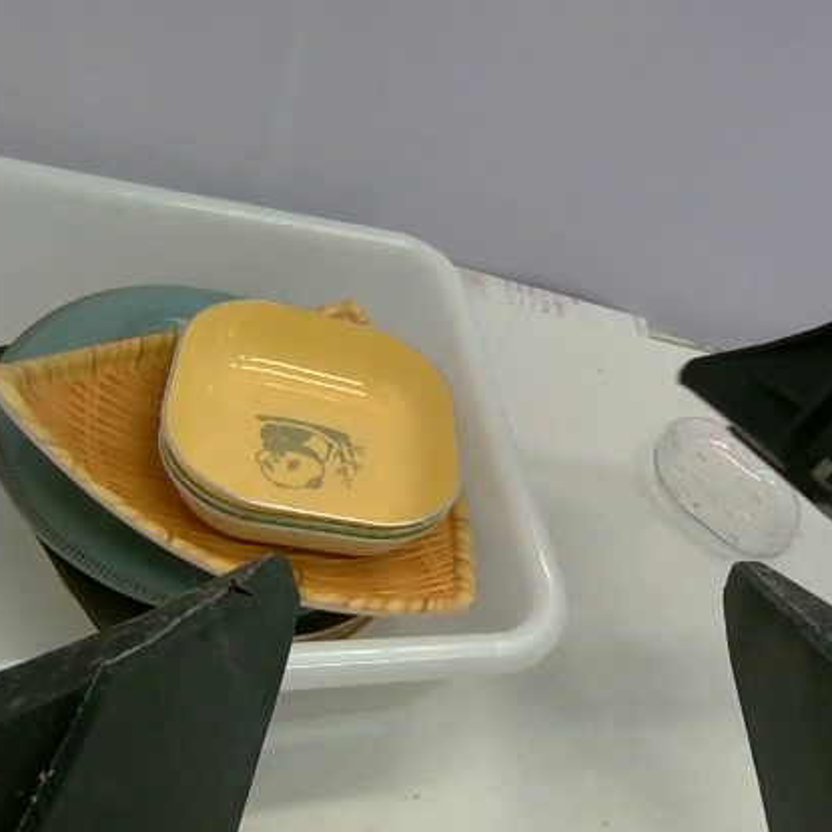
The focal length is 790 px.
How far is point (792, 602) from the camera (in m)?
0.117
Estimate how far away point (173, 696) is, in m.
0.102
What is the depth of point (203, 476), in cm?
34.0
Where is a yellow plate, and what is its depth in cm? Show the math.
Pixel: (309, 420)
Edges: (167, 391), (454, 439)
Span in pixels = sqrt((454 - 167)^2 + (439 - 391)^2) = 291 px
Actual span ≈ 14.3 cm
Depth = focal length * actual span / span in pixels = 790 * 14.3 / 291 = 38.8 cm
